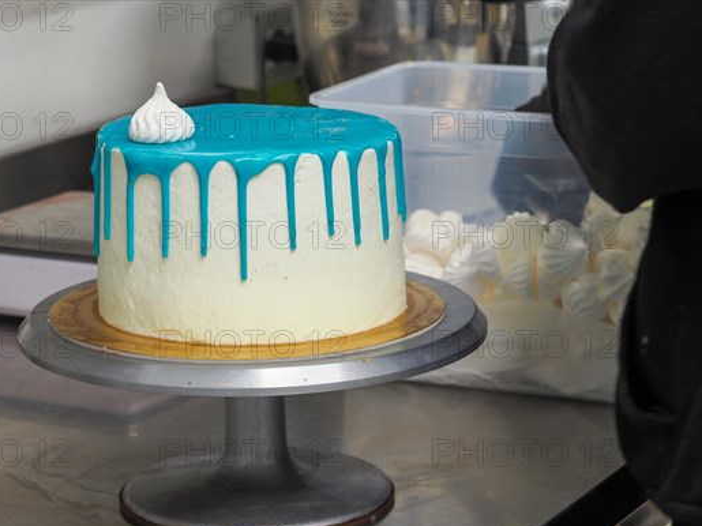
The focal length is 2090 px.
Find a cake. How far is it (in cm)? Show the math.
Position in the image: (248, 224)
Edge pixels: (96, 218), (401, 226)
Size in the image = sqrt((401 - 96)^2 + (226 - 218)^2) = 305 px
Actual size ≈ 19.9 cm
Depth = focal length * actual size / size in the image = 2090 * 19.9 / 305 = 136.4 cm
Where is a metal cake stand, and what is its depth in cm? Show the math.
Position in the image: (256, 425)
Edge pixels: (32, 360), (481, 339)
Size in the image = sqrt((481 - 32)^2 + (360 - 339)^2) = 449 px
Actual size ≈ 30.5 cm
Depth = focal length * actual size / size in the image = 2090 * 30.5 / 449 = 142.0 cm
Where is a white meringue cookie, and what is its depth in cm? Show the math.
Position in the image: (160, 120)
Edge pixels: (131, 121), (192, 120)
Size in the image = sqrt((192 - 131)^2 + (121 - 120)^2) = 61 px
Actual size ≈ 4.0 cm
Depth = focal length * actual size / size in the image = 2090 * 4.0 / 61 = 137.0 cm
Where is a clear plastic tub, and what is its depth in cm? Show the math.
Position in the image: (507, 222)
Edge pixels: (417, 64), (605, 399)
Size in the image = sqrt((605 - 417)^2 + (399 - 64)^2) = 384 px
Actual size ≈ 30.6 cm
Depth = focal length * actual size / size in the image = 2090 * 30.6 / 384 = 166.5 cm
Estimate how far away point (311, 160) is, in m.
1.346
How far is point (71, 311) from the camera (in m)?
1.443
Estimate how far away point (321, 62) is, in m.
2.211
